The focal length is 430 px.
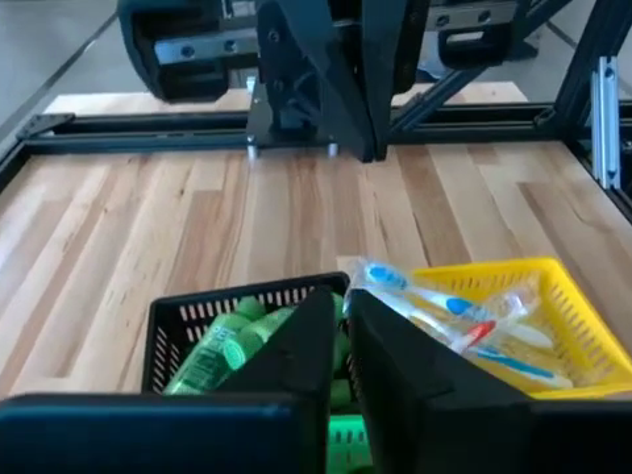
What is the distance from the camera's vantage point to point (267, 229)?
465 millimetres

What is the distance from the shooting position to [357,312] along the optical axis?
0.092 metres

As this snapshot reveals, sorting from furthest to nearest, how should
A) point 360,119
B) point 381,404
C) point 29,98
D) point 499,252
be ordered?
point 29,98 > point 499,252 > point 360,119 > point 381,404

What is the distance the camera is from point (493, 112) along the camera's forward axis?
60.8 centimetres

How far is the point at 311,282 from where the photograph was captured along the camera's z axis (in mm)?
340

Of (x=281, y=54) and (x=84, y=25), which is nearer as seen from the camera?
(x=281, y=54)

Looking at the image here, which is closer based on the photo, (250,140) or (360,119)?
(360,119)

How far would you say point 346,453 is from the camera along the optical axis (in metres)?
0.269

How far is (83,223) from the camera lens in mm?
475

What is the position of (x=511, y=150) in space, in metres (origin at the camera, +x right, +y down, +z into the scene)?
(0.258, -0.114, 0.572)

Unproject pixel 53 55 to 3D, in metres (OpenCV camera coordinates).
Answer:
(-2.025, -1.395, 3.208)

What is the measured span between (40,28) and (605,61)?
4477mm

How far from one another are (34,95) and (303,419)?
3.390 metres

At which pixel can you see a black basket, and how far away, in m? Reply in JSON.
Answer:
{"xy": [174, 329], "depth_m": 0.333}

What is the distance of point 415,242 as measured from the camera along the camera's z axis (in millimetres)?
446

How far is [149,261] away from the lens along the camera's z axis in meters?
0.431

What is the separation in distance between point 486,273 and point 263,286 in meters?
0.177

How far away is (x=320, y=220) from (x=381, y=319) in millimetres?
389
